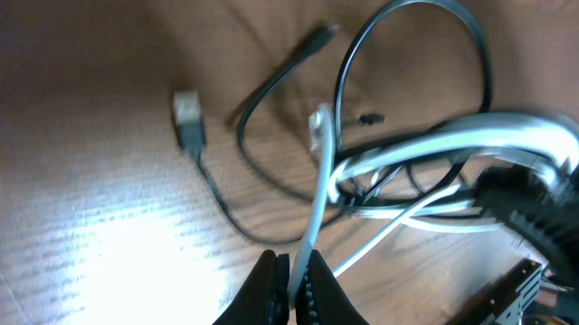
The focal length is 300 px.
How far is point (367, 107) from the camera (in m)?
0.227
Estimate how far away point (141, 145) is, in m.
0.144
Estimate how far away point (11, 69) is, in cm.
11.4
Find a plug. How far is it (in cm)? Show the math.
Pixel: (190, 130)
Opposite edges: (183, 90), (194, 158)
Span in the image = √((194 − 183)² + (158 − 90)²) = 69 px
Actual span ≈ 3.6 cm
Depth = focal length × actual span / span in the image = 300 × 3.6 / 69 = 15.7 cm
